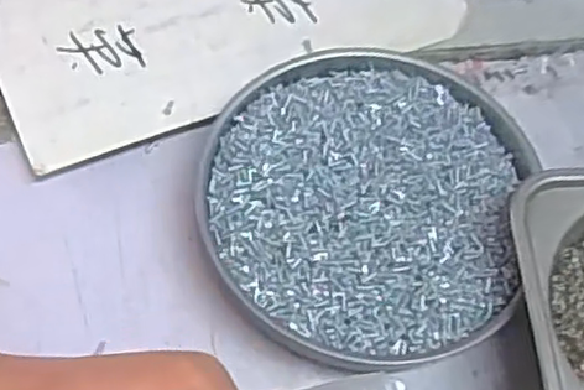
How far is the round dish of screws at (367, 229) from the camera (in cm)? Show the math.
Endpoints: (199, 168), (539, 166)
True span ≈ 13.7 cm
Apparent span = √((539 - 199)² + (168 - 166)²) = 340 px
Focal length ≈ 820 px
Depth = focal length × true span / apparent span = 820 × 13.7 / 340 = 33.0 cm
